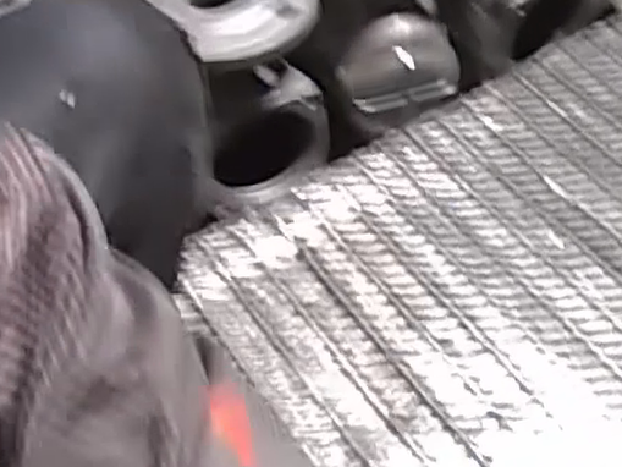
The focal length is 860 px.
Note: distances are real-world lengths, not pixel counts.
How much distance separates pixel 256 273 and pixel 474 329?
16.5cm

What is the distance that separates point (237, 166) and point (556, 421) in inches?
15.39

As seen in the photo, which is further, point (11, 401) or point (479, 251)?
point (479, 251)

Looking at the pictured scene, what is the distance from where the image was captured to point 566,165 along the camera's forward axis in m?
0.687

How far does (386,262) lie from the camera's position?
63.7cm

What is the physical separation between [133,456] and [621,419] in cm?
40.7

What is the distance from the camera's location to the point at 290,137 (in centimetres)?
79.7

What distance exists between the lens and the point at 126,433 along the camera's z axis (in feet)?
0.720

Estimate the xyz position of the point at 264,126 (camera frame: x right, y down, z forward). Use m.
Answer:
(-0.040, -0.096, 0.772)

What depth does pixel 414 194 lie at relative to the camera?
67.7cm

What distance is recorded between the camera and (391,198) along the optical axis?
0.673 meters

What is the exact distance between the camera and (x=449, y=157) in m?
0.698

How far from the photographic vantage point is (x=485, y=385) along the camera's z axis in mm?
567

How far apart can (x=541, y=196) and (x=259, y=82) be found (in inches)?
10.33

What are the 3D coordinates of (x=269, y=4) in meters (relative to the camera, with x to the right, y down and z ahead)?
(-0.033, -0.190, 0.710)

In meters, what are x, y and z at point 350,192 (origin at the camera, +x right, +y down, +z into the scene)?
(0.032, -0.033, 0.675)

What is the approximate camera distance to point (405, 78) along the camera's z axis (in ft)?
2.675

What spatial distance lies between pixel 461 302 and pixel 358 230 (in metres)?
0.099

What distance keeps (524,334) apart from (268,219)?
0.690ft
